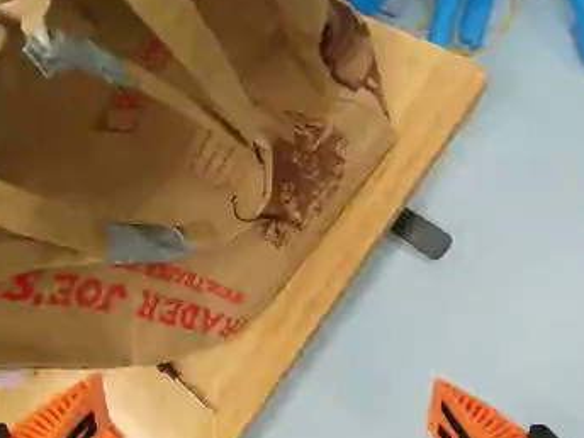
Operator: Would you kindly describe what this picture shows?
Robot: A brown paper Trader Joe's bag with red lettering lies on a light wooden surface, with a pale blue area beside it and two orange gripper fingers at the bottom edge.
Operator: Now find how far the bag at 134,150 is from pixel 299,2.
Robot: 12.8 cm
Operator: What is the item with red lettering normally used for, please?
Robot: Carrying groceries
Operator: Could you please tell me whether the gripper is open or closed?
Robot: Open
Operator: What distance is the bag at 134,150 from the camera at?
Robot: 26.6 cm
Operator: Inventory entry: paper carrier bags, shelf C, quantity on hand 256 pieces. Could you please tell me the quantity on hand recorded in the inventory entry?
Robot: 256 pieces
